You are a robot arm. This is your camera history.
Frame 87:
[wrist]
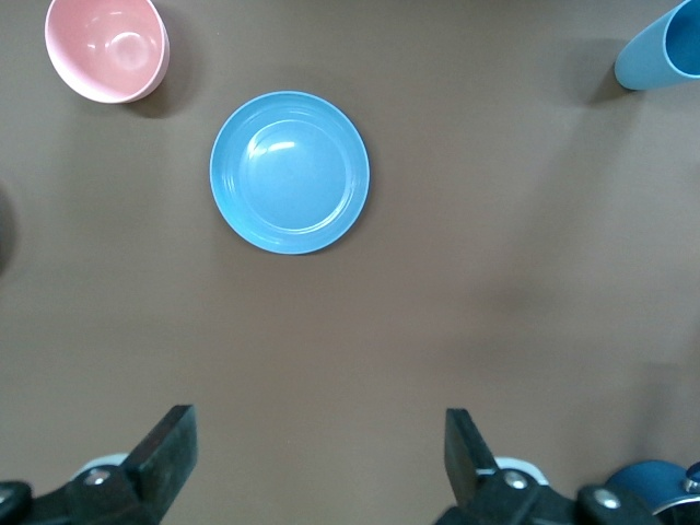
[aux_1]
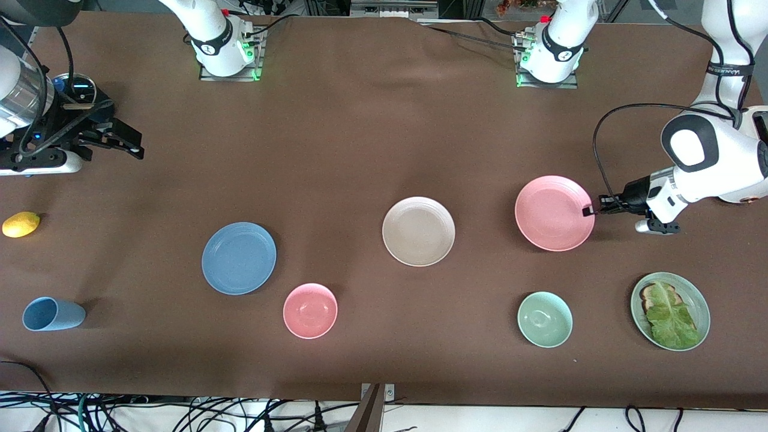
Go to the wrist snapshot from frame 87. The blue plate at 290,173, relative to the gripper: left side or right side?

left

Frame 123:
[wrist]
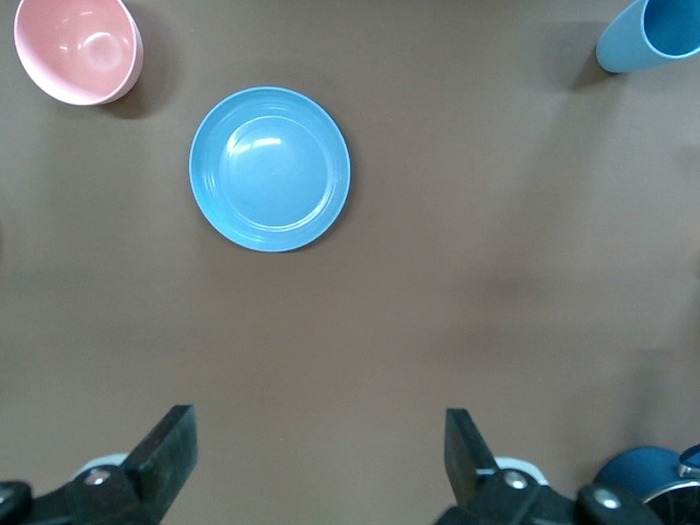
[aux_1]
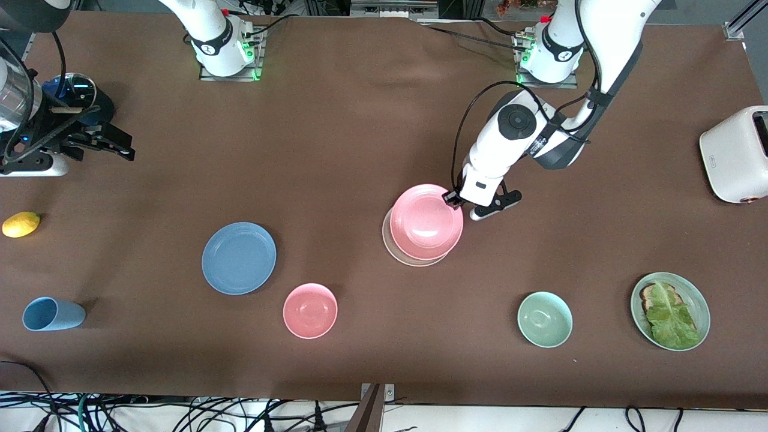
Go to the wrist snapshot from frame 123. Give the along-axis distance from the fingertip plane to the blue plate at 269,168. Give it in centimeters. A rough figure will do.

39

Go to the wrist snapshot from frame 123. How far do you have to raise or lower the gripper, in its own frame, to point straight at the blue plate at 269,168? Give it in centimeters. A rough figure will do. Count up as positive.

14

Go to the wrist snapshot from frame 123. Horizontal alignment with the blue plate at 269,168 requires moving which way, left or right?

left

